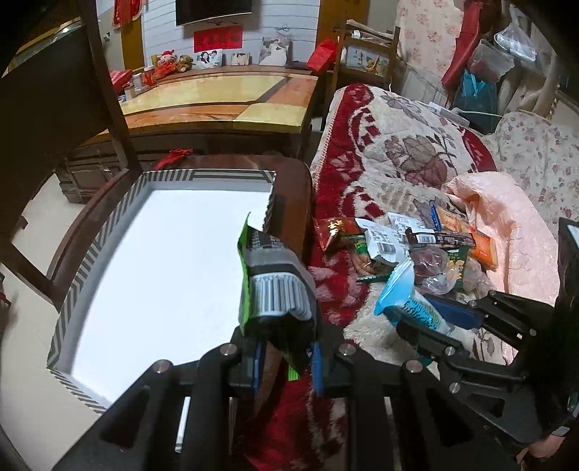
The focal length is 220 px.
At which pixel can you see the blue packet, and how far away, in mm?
(409, 301), 131 mm

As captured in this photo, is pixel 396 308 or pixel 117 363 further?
pixel 117 363

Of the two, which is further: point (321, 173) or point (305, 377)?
point (321, 173)

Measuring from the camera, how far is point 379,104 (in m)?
0.43

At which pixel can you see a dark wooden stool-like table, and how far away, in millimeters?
(293, 196), 315 millimeters

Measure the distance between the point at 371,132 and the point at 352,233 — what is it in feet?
0.98

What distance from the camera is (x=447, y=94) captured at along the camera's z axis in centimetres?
78.1

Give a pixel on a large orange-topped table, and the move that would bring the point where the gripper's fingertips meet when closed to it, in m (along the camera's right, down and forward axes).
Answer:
[217, 105], offset (-0.205, -0.463, 0.407)

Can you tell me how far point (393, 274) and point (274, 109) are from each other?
55.1cm

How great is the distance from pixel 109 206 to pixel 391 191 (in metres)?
0.52

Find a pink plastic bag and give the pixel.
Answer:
(507, 217)

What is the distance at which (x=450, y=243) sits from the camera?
25.3cm

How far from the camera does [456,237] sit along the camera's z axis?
25.7 cm

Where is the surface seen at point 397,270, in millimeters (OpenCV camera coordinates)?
(83, 15, 150)

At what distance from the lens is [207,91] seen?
67.0cm

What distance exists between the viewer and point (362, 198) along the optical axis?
34.0cm

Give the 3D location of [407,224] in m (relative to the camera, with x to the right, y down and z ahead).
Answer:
(0.171, -0.036, 0.279)

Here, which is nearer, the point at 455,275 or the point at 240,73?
the point at 455,275

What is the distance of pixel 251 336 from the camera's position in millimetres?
85

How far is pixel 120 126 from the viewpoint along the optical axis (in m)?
0.29

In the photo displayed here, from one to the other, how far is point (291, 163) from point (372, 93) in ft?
1.20
